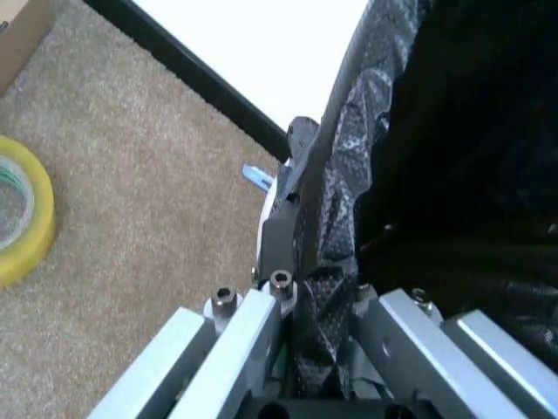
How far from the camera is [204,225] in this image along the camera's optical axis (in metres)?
0.449

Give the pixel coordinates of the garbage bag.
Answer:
[324,263]

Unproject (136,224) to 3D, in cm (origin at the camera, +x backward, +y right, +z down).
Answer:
(-39.6, -19.7, 1.5)

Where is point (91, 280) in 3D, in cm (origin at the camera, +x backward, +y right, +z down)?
(-35.0, -23.2, 6.6)

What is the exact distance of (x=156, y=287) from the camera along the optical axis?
15.24 inches

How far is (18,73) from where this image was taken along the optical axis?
0.366 m

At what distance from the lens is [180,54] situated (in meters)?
0.463

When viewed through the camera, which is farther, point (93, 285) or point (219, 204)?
point (219, 204)

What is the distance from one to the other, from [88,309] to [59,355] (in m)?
0.044

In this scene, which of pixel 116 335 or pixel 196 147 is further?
pixel 196 147

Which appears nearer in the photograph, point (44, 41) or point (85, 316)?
point (85, 316)

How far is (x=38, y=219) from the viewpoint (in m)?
0.307

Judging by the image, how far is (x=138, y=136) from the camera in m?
0.430

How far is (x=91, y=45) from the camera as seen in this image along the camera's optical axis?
42.7cm

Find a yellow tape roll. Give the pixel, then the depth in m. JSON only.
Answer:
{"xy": [23, 214], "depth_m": 0.325}

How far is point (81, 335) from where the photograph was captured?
1.080 ft

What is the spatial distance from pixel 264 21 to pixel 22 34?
30.5 cm

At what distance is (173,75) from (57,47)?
0.525 feet

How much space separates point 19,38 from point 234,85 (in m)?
0.282
